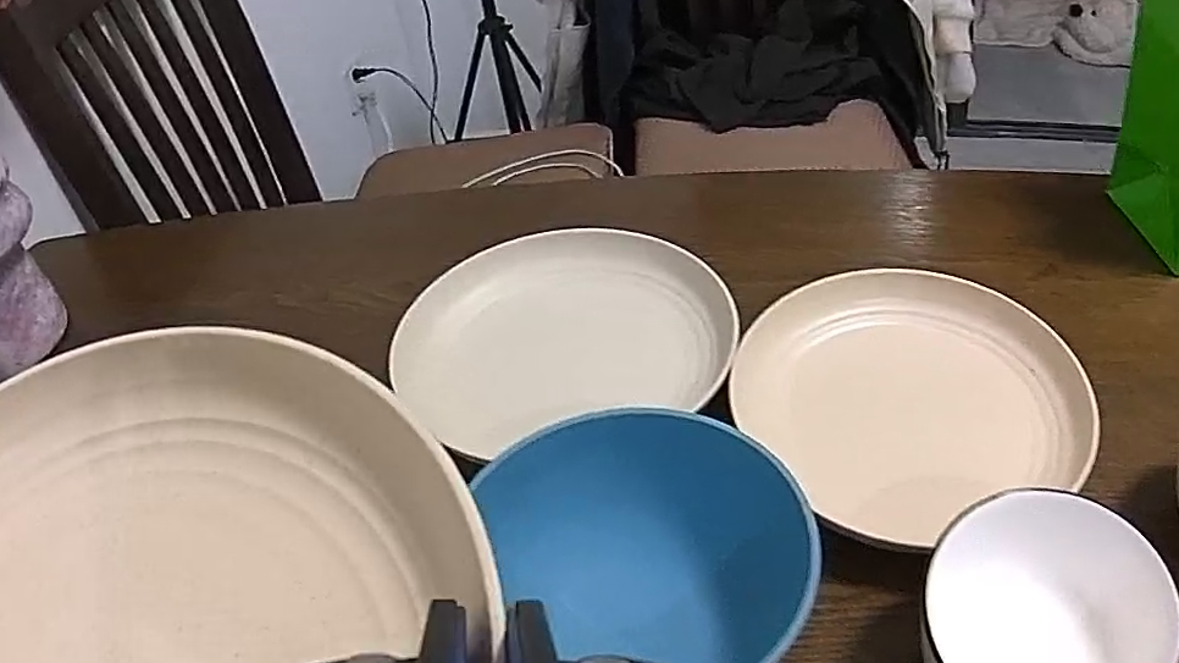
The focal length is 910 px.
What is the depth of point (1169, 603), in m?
0.28
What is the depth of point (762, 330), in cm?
47.9
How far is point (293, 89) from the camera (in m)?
1.37
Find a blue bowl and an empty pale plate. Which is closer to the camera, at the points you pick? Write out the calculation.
Blue bowl: pixel (649, 542), depth ≈ 40.4 cm
Empty pale plate: pixel (564, 341), depth ≈ 53.5 cm
Compare the depths: 40.4 < 53.5
Answer: blue bowl
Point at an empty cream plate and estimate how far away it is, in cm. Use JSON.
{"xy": [912, 408], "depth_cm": 44.5}
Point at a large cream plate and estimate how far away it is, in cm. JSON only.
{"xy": [112, 567], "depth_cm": 18.9}
